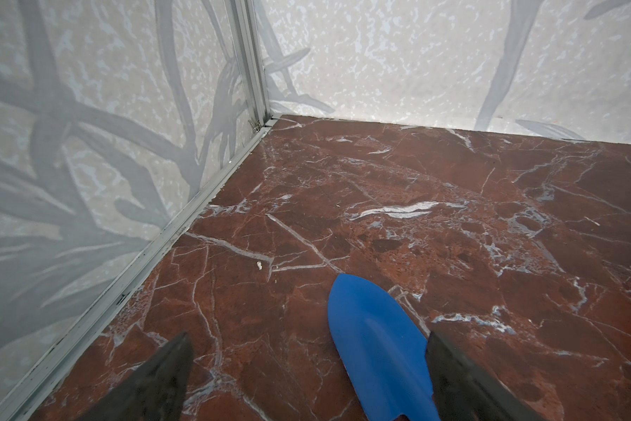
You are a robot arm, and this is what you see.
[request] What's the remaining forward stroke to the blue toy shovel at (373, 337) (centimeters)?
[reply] 5.1cm
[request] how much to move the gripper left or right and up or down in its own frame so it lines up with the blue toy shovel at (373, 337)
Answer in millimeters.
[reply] 48mm right and 63mm down
